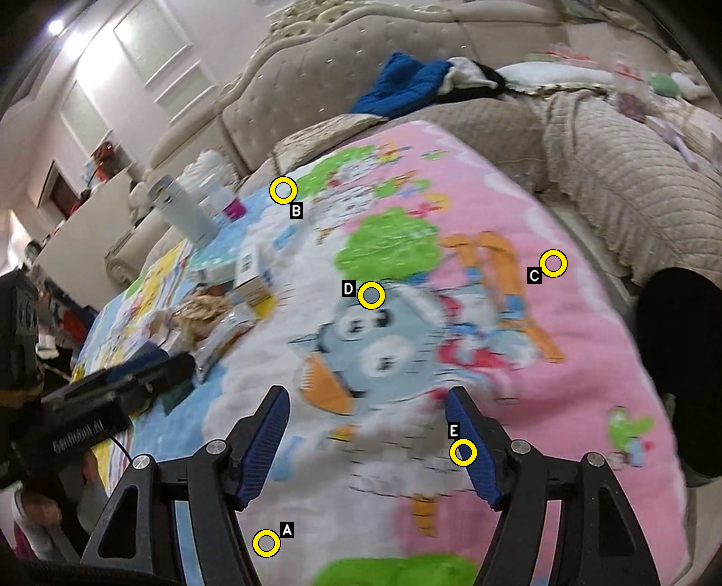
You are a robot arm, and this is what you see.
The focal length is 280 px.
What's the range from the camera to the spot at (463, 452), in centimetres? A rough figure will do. 9 cm
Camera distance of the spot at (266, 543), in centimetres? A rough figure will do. 12 cm
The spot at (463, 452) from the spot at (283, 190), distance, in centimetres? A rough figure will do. 47 cm
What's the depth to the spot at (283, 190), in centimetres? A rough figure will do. 43 cm
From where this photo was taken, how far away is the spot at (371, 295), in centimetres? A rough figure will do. 20 cm
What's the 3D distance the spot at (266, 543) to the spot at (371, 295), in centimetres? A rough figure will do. 18 cm
